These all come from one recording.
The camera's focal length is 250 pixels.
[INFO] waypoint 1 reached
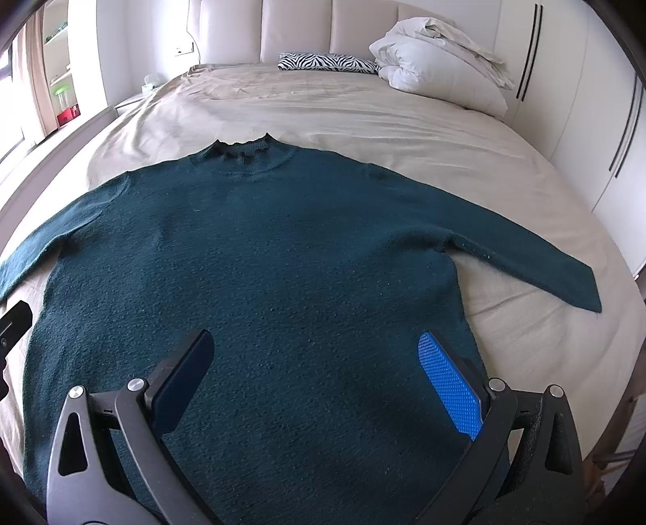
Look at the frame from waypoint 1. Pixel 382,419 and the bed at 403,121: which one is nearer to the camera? pixel 382,419
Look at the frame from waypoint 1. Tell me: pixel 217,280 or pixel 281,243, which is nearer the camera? pixel 217,280
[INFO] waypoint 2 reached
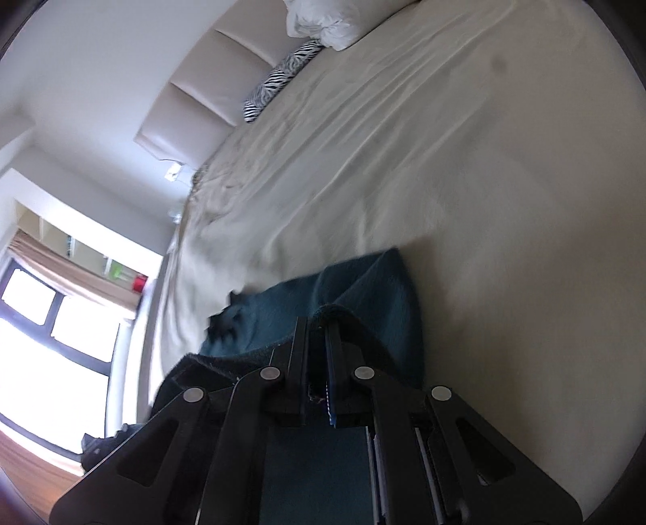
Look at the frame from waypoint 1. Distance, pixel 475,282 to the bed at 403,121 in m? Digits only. 0.538
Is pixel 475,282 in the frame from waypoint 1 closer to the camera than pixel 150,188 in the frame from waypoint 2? yes
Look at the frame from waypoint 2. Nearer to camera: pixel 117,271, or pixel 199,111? pixel 199,111
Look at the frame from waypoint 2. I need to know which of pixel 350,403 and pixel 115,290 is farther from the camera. pixel 115,290
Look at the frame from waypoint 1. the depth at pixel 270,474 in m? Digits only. 0.118
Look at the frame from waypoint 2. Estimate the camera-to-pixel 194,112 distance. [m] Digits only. 1.366
